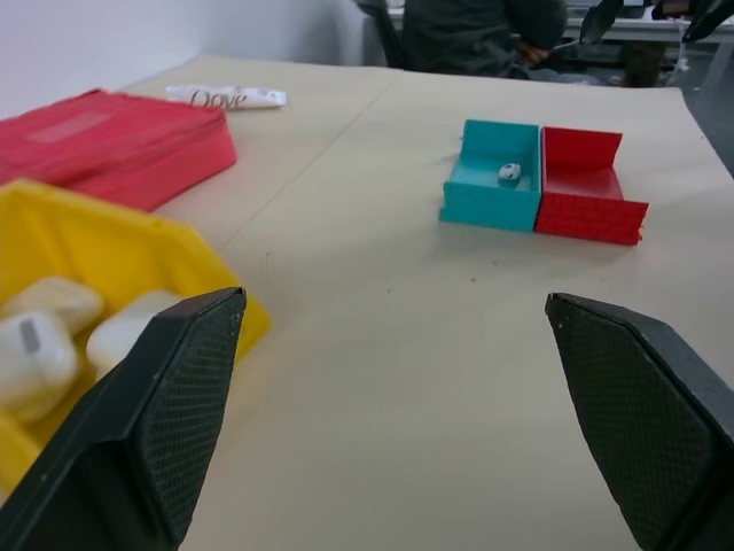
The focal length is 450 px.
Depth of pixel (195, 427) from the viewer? Close to 7.3 centimetres.
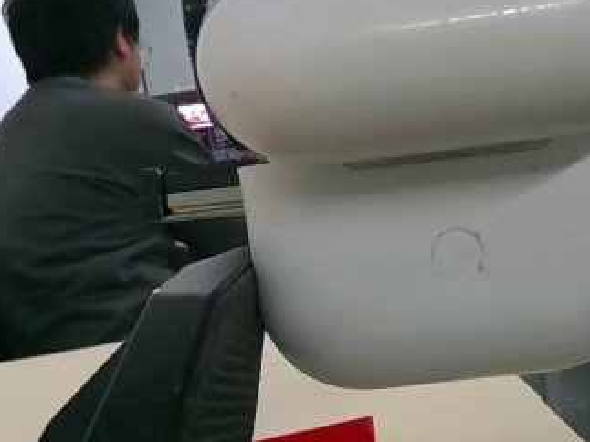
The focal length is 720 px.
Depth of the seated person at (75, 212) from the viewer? Close to 101.3 centimetres.
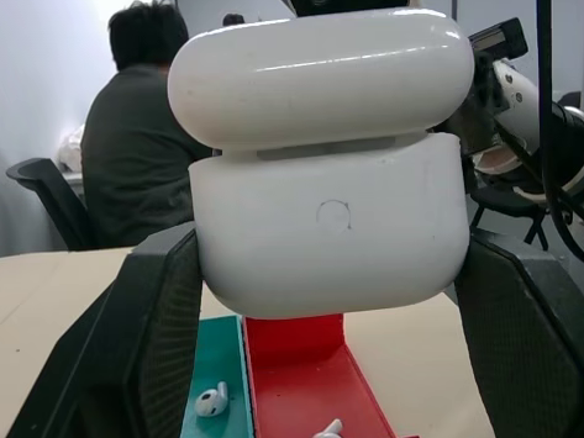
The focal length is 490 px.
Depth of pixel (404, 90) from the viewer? Close to 7.9 centimetres.
